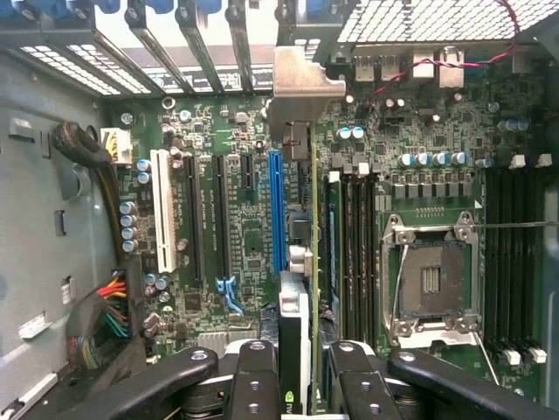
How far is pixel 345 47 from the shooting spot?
0.712 feet

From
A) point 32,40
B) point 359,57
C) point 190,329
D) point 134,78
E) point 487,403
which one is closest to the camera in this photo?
point 487,403

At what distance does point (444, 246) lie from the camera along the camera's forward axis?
261mm

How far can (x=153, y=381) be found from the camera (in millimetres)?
85

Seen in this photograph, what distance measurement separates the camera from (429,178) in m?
0.258

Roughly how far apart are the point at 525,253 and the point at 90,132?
1.084 feet

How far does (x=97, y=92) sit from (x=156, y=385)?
20.5cm

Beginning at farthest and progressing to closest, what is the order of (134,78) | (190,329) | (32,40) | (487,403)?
(190,329) > (134,78) > (32,40) > (487,403)

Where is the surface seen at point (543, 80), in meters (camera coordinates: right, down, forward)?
(0.199, -0.100, 0.255)

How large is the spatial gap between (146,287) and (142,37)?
0.558ft

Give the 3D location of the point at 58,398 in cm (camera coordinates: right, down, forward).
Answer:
(-10.5, 8.8, 16.2)

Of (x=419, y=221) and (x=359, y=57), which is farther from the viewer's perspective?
(x=419, y=221)

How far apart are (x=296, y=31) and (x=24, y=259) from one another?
164 mm

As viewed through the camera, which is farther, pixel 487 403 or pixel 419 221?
pixel 419 221

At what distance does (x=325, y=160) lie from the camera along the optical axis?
254 millimetres

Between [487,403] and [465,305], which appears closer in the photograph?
[487,403]

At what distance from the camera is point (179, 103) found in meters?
0.247

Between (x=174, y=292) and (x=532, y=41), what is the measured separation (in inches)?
11.68

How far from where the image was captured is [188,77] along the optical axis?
21.0 centimetres

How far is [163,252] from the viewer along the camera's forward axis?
9.56 inches

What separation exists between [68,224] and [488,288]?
29.8cm

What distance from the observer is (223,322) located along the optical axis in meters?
0.261

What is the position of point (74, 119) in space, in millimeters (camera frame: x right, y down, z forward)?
(-126, -58, 210)
